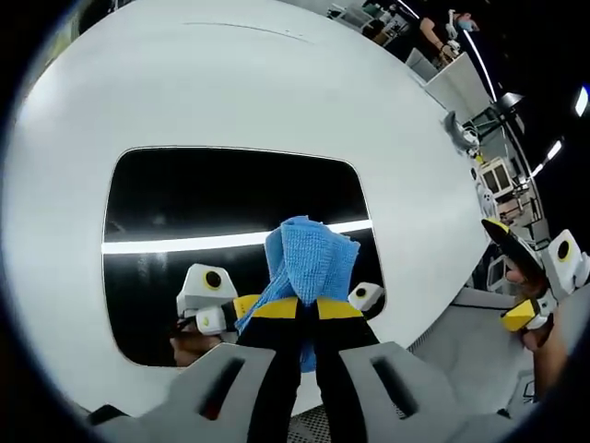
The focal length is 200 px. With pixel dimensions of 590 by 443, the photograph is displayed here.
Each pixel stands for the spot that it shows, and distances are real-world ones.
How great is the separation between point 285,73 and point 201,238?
256mm

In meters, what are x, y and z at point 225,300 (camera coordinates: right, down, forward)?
(-0.051, 0.055, 0.115)

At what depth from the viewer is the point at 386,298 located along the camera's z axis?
0.173 metres

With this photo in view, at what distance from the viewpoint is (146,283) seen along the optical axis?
9.2 cm

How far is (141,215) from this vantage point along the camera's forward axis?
0.103 m

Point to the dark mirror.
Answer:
(230,198)

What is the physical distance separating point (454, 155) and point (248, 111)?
0.679 meters

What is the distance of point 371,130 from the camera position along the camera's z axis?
0.870 ft

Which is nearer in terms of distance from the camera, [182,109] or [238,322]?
[238,322]

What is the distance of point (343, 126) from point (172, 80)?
9.07 inches

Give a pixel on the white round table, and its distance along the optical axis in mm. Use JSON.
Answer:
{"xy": [230, 83], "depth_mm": 182}

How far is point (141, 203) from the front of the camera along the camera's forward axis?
106 mm

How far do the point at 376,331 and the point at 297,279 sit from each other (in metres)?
0.117

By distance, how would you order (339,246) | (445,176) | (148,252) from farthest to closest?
(445,176)
(339,246)
(148,252)

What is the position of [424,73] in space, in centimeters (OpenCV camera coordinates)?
(96.4, -114.4, 99.2)

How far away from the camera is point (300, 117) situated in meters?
0.206

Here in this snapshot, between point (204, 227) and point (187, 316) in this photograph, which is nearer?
point (187, 316)

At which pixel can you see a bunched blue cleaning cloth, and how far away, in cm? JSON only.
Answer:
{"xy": [309, 258], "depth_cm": 12.1}

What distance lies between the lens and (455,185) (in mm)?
396

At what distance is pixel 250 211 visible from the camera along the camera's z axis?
14.3 cm
